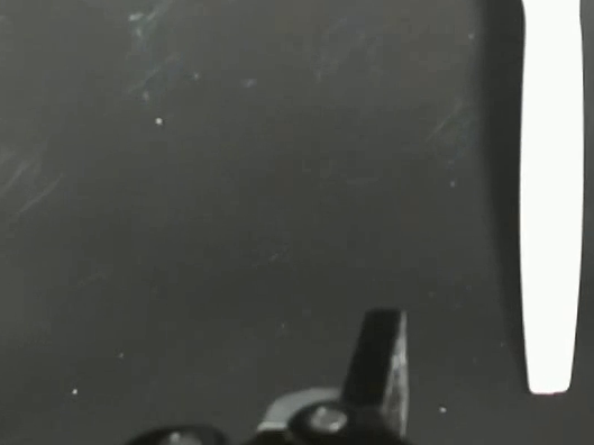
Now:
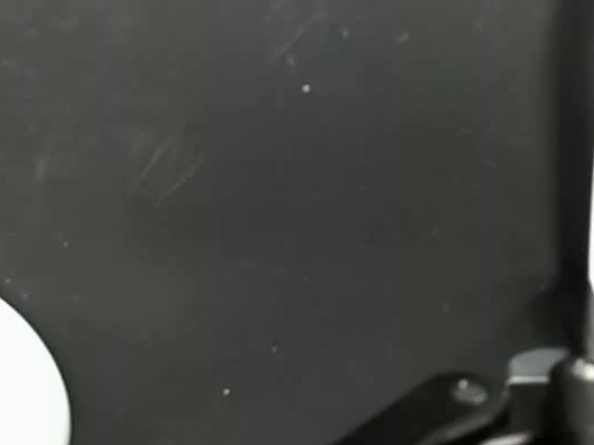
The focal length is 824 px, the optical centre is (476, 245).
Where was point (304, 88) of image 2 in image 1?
[157, 121]
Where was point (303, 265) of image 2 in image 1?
[152, 280]
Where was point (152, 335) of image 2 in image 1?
[8, 334]
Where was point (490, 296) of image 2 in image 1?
[325, 321]
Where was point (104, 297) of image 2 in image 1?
out of view
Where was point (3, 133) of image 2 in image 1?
out of view
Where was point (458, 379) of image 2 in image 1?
on the gripper
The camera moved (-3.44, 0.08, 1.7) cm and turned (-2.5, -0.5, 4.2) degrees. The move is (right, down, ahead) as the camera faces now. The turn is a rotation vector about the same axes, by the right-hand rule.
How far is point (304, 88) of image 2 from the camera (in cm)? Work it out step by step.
Same point in image 1: (157, 121)
Lens distortion: small
Corrected for the turn = (157, 121) rotated by (2.5, 0.5, -4.2) degrees = (154, 108)
Parallax in x = 154 − 304 = -150 px
Pixels from centre = 154 − 476 = -322 px
Depth = (focal length × move right − pixels from centre × move ahead) ÷ parallax = (824 × (-3.44) − (-322) × 1.7) ÷ (-150) = (-2834.56 − (-547.4)) ÷ (-150) = -2287.16 ÷ (-150) = 15.2 cm
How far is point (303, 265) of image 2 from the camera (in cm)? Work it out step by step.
Same point in image 1: (152, 280)
Lens distortion: small
Corrected for the turn = (152, 280) rotated by (2.5, 0.5, -4.2) degrees = (163, 267)
Parallax in x = 163 − 303 = -140 px
Pixels from centre = 163 − 476 = -313 px
Depth = (focal length × move right − pixels from centre × move ahead) ÷ parallax = (824 × (-3.44) − (-313) × 1.7) ÷ (-140) = (-2834.56 − (-532.1)) ÷ (-140) = -2302.46 ÷ (-140) = 16.4 cm
